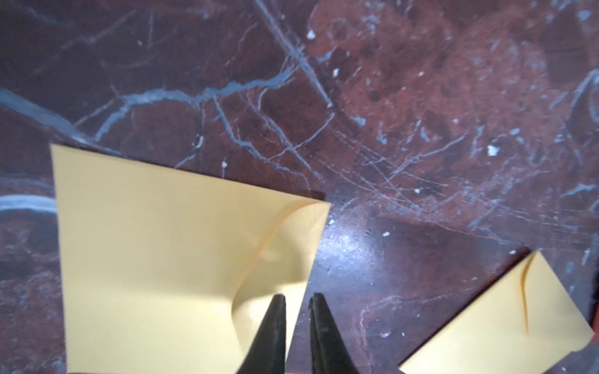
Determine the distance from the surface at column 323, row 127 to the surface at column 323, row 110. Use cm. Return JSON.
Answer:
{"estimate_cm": 0.6}
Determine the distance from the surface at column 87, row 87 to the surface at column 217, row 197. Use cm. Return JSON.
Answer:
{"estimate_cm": 5.7}
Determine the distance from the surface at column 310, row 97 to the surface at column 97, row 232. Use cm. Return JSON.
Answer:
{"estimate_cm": 10.4}
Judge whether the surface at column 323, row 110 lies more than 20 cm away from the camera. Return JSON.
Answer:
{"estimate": false}
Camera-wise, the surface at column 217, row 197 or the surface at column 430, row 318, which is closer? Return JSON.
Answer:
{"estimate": "surface at column 217, row 197"}
